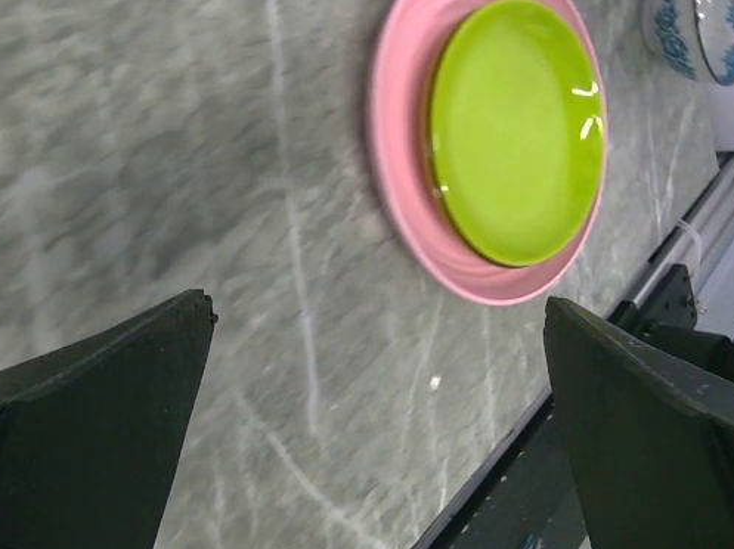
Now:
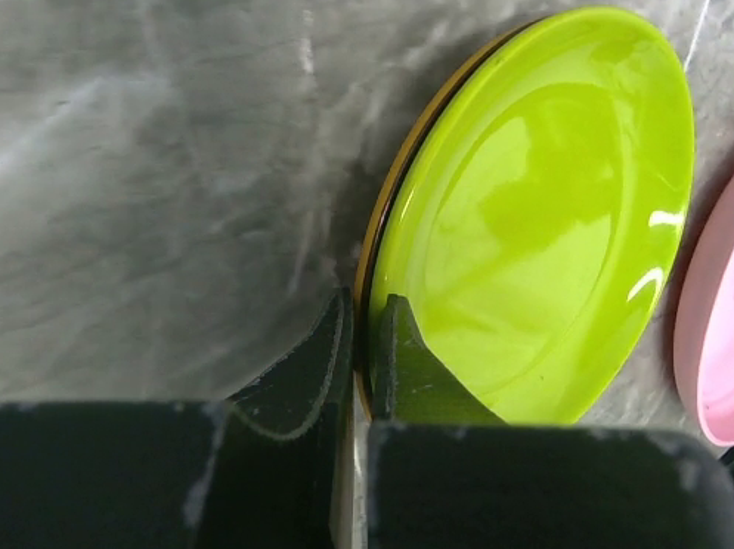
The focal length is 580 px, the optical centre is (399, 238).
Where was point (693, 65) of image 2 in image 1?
[282, 4]
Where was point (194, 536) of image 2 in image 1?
on the gripper
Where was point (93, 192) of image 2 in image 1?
out of view
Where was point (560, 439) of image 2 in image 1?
on the gripper
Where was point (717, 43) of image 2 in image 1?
out of view
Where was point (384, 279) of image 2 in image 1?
moved
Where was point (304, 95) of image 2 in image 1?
out of view
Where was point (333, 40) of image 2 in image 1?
out of view
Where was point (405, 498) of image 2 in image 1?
on the gripper
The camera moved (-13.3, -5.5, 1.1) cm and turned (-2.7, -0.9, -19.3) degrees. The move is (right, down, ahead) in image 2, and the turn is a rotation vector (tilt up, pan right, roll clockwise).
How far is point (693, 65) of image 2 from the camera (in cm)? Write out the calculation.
Same point in image 1: (282, 4)
Lens distortion: small
With the camera's turn undone = (282, 4) rotated by (2.7, 0.9, 19.3) degrees = (379, -52)
Parallax in x = 379 - 693 = -314 px
Pixels from centre = 379 - 399 = -20 px
Depth = (focal length * move right - pixels from centre * move ahead) / parallax = (580 * (-13.3) - (-20) * 1.1) / (-314) = (-7714 - (-22)) / (-314) = -7692 / (-314) = 24.5 cm
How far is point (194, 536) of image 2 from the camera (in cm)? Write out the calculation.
Same point in image 1: it moves with the camera, so can't triangulate
Depth: about 3.3 cm
